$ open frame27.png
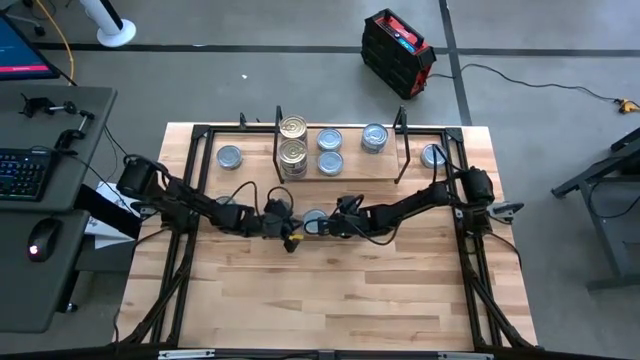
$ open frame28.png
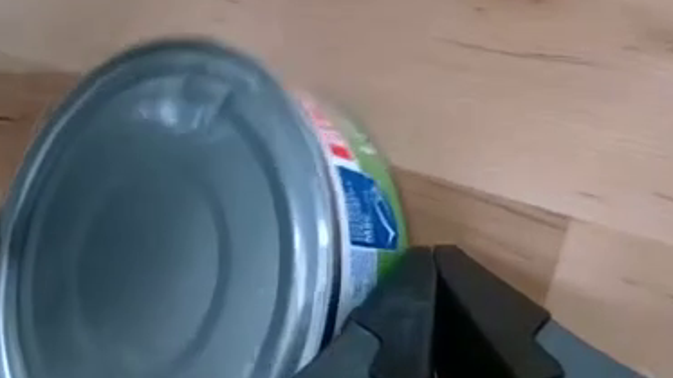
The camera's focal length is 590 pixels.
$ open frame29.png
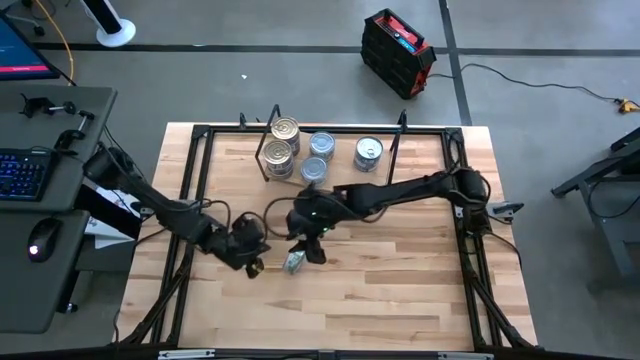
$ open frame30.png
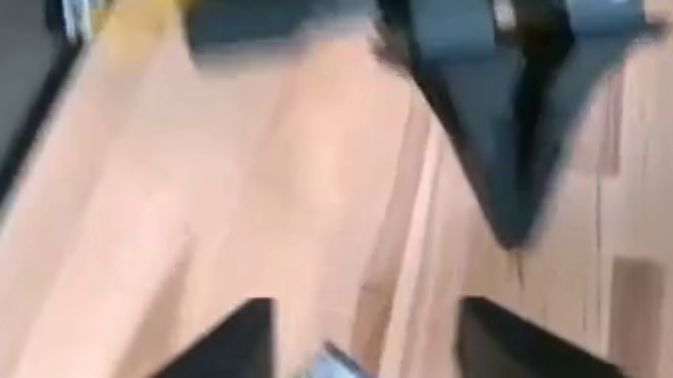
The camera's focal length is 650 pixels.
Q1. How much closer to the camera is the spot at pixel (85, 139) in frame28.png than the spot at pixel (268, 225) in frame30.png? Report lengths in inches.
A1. 7.8 inches

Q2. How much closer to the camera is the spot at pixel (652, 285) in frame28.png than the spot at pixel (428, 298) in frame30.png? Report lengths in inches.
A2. 7.5 inches

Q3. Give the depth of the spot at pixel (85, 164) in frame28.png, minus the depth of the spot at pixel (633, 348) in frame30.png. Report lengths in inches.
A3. -5.4 inches

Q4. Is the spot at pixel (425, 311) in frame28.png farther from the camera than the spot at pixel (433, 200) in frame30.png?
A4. no

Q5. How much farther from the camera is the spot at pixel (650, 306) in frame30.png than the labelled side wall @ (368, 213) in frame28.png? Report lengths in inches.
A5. 6.3 inches

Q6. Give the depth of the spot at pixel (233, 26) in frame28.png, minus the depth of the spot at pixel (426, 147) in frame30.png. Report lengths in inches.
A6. -6.7 inches

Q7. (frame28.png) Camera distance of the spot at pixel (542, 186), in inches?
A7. 4.1 inches

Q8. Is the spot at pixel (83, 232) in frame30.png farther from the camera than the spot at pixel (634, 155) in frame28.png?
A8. yes

